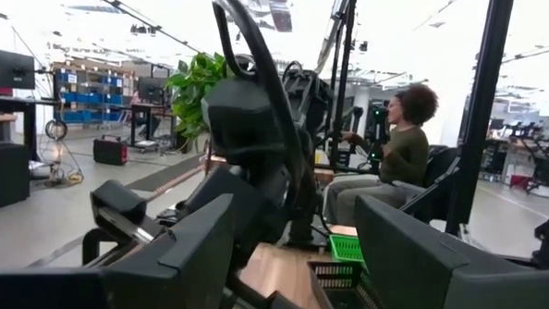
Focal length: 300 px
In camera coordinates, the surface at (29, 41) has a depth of four hundred forty-two centimetres.
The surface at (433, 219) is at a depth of seventy-three centimetres.
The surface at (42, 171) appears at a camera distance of three hundred fifty-five centimetres.
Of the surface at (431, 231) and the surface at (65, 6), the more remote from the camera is the surface at (65, 6).
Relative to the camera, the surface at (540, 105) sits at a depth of four hundred sixty-three centimetres.
